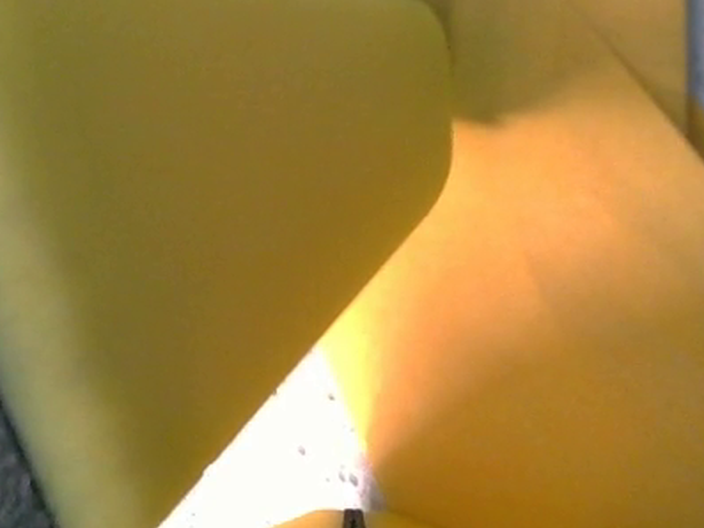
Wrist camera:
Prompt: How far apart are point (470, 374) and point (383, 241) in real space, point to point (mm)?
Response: approx. 27 millimeters

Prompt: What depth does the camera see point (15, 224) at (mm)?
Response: approx. 29 millimeters

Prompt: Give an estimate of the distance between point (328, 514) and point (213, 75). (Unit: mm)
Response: approx. 64 millimeters

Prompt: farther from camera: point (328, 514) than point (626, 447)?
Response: yep

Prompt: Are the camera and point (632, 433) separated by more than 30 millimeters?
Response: yep

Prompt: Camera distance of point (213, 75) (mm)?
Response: approx. 37 millimeters

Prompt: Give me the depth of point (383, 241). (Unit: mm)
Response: approx. 54 millimeters

